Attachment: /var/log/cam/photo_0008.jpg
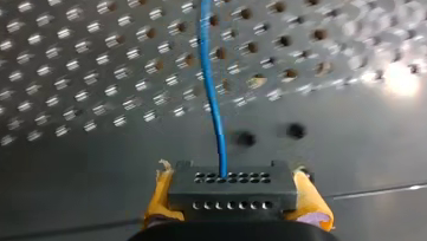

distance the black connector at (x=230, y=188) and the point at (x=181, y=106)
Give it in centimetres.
Roughly 12.1 centimetres
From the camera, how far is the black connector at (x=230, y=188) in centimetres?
Roughly 11.0 centimetres
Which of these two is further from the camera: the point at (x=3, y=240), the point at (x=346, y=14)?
The point at (x=3, y=240)
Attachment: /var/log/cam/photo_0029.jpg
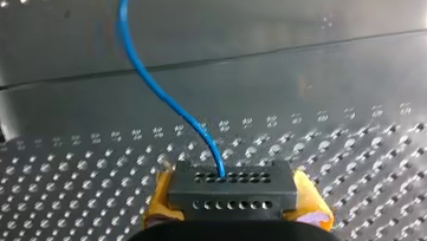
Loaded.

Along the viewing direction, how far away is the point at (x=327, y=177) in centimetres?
Roughly 29.0 centimetres
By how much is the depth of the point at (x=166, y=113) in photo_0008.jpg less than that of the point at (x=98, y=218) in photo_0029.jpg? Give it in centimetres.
12.4 centimetres
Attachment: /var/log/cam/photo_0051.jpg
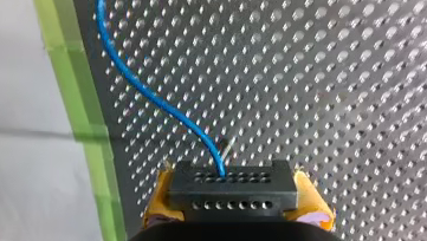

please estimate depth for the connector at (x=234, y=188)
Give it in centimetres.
Roughly 11.0 centimetres
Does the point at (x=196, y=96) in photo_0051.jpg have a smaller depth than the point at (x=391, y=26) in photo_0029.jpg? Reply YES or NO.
NO
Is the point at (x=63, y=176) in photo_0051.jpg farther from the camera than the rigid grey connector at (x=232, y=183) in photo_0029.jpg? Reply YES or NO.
YES
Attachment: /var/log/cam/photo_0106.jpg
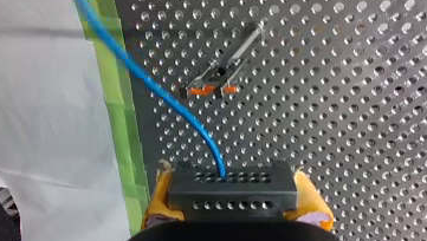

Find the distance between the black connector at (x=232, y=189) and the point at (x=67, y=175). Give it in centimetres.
Roughly 51.6 centimetres
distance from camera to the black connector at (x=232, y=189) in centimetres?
Roughly 11.0 centimetres
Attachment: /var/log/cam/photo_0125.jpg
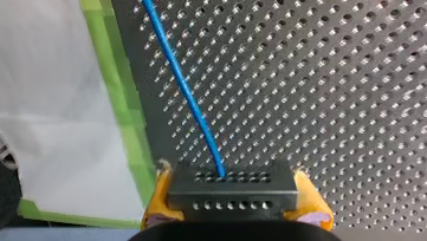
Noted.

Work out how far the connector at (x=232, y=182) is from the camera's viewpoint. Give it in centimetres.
Roughly 11.9 centimetres
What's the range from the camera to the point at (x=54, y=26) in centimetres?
Roughly 44.1 centimetres
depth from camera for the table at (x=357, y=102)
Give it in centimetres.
Roughly 36.8 centimetres
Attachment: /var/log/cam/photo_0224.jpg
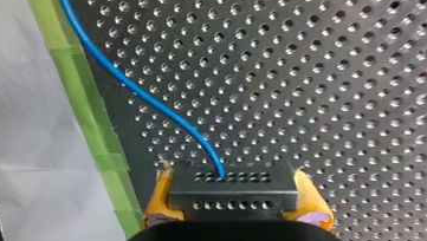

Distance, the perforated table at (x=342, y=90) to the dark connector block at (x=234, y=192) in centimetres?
Roughly 23.0 centimetres
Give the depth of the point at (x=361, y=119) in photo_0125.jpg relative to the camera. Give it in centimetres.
Roughly 37.7 centimetres
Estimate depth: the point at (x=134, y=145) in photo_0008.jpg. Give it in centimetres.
Roughly 23.1 centimetres
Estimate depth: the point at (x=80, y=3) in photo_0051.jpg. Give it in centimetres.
Roughly 38.7 centimetres
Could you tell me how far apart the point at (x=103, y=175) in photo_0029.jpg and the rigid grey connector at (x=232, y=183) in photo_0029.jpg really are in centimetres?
Roughly 25.0 centimetres
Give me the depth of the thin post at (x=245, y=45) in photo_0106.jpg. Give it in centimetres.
Roughly 31.9 centimetres
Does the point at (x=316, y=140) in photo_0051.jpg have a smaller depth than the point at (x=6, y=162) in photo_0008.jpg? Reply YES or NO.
NO
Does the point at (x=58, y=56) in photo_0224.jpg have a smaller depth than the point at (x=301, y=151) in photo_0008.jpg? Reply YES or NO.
NO
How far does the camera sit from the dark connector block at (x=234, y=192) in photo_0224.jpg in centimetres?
Roughly 11.2 centimetres
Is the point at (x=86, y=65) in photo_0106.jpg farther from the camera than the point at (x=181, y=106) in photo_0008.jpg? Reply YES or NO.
YES
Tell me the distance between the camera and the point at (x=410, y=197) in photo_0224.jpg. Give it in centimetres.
Roughly 34.9 centimetres
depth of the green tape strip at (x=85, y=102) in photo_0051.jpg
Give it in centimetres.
Roughly 43.7 centimetres
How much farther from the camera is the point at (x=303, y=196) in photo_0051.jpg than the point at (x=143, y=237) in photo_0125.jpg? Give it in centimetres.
3.3 centimetres
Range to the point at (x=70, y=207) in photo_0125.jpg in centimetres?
Roughly 64.3 centimetres
